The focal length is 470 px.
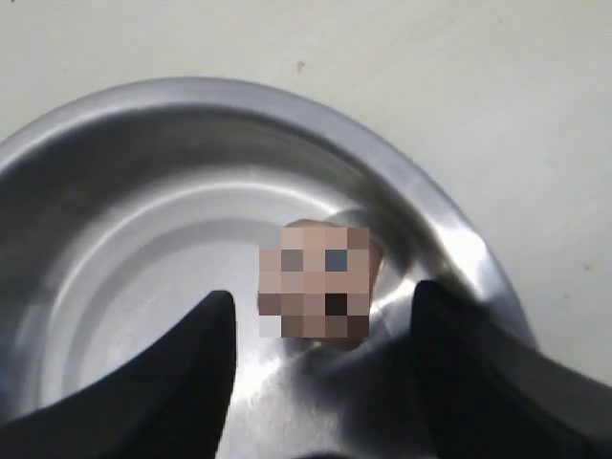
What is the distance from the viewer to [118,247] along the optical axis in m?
0.17

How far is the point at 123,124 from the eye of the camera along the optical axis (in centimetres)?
13.5

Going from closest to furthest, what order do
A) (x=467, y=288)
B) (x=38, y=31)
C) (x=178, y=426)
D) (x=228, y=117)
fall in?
(x=178, y=426), (x=467, y=288), (x=228, y=117), (x=38, y=31)

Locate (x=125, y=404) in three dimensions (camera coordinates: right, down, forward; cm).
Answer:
(-2.5, 2.7, 6.6)

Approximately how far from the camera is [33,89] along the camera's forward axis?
196mm

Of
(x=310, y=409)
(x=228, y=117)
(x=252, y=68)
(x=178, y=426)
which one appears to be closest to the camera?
(x=178, y=426)

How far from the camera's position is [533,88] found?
0.488ft

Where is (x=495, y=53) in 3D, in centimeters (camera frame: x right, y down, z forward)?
(6.2, -5.1, 15.4)

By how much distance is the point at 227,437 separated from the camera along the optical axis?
0.15 meters

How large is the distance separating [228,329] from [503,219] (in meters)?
0.09

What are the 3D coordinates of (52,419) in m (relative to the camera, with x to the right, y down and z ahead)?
(-0.033, 0.027, 0.062)

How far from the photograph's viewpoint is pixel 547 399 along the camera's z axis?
64 millimetres

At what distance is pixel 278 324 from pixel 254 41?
103 millimetres

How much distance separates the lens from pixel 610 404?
63 mm

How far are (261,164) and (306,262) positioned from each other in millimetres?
44

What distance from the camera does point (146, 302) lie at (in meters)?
0.16

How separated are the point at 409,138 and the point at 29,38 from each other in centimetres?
16.6

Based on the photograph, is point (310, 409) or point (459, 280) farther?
point (310, 409)

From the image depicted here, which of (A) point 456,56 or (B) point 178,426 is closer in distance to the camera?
(B) point 178,426

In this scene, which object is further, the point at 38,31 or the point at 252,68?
the point at 38,31

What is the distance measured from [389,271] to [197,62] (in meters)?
0.11

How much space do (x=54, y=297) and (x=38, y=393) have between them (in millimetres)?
33

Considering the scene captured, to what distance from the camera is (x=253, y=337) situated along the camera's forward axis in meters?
0.15
